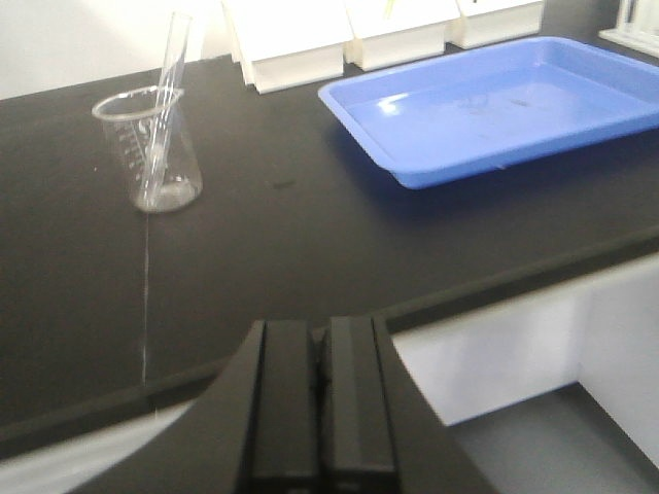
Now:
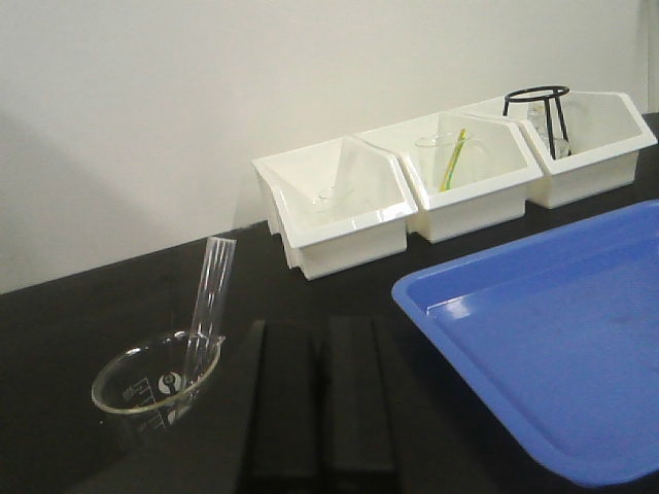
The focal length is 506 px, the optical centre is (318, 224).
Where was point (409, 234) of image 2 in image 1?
[347, 63]
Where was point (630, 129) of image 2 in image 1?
out of view
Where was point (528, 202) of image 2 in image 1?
[449, 43]
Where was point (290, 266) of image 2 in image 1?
[246, 83]
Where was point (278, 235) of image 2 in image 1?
[238, 63]
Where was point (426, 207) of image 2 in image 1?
[360, 36]
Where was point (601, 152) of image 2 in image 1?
[511, 0]
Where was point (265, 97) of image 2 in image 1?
out of view
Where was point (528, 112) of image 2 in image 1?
out of view
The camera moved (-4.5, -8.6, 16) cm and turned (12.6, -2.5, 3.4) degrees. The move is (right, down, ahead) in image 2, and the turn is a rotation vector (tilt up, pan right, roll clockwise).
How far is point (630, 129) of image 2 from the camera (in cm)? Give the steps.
Same point in image 1: out of view, so can't triangulate
Depth ≈ 64.5 cm
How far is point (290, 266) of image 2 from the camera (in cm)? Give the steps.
Same point in image 1: (246, 83)
Lens distortion: small
With the camera's turn undone = (246, 83) rotated by (-12.6, 2.5, -3.4) degrees = (266, 202)
Shift in y = 202 − 266 = -64 px
Pixels from centre = 202 − 224 = -22 px
Depth = (focal length × move down − pixels from centre × move ahead) ÷ shift = (506 × (-8.6) − (-22) × 16) ÷ (-64) = (-4351.6 − (-352)) ÷ (-64) = -3999.6 ÷ (-64) = 62.5 cm
